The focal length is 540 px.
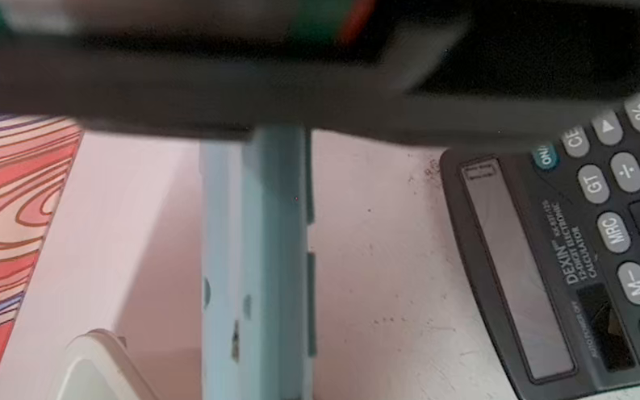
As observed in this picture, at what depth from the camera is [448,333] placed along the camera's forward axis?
0.32 m

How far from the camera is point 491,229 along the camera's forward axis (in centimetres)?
28.9

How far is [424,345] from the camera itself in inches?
12.85

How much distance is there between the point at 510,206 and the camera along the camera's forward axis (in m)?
0.28

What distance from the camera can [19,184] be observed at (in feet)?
1.89

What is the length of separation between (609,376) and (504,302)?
0.05m

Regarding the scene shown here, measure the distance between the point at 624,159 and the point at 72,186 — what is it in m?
0.51

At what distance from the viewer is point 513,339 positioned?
275 millimetres

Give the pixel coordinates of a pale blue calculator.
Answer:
[257, 288]

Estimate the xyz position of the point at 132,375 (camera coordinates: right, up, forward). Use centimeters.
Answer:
(-9.2, -8.0, 26.1)

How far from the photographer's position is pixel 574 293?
25.6 centimetres

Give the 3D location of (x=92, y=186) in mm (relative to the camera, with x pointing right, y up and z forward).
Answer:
(-234, 14, 539)

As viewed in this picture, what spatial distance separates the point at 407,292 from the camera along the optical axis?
335 millimetres
